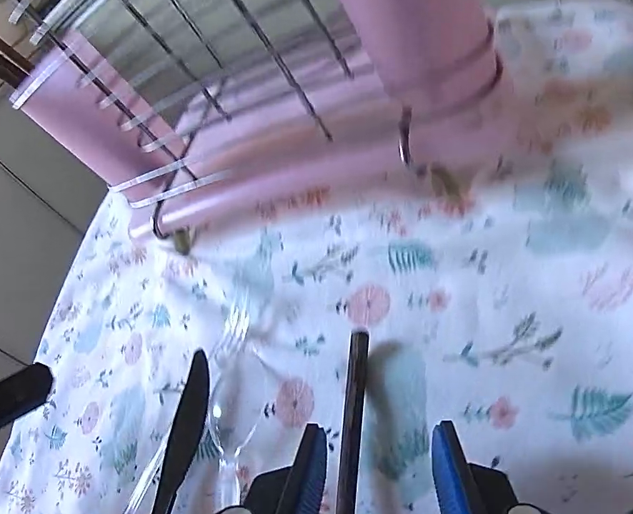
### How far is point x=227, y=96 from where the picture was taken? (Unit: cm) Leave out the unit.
33.0

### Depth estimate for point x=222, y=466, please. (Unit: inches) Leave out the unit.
7.1

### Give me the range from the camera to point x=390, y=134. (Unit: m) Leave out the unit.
0.205

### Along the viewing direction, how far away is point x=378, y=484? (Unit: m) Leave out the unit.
0.142

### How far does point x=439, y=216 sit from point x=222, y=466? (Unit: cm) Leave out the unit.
15.6

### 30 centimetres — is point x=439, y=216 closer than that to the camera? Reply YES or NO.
YES

